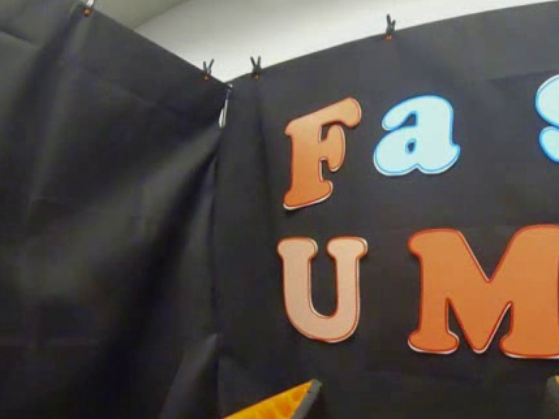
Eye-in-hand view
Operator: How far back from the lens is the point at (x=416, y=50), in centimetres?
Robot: 99.2cm from the camera.
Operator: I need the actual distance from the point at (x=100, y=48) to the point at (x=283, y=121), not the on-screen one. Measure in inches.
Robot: 24.5in or so.
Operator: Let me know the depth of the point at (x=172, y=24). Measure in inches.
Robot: Approximately 113.0in.
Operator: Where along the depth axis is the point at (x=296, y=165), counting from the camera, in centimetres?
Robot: The camera is 114.3cm from the point at (x=296, y=165).
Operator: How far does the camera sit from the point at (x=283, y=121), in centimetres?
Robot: About 123.4cm.
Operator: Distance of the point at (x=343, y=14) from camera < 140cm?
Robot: No.
